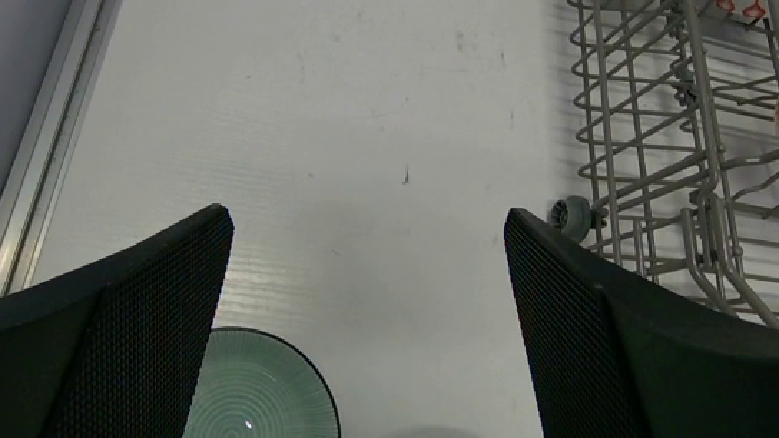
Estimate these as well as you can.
Query: By how much, and which way, is the pale green bowl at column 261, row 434 off to the side of the gripper?
A: 6.0 centimeters left B: 6.0 centimeters right
Result: A
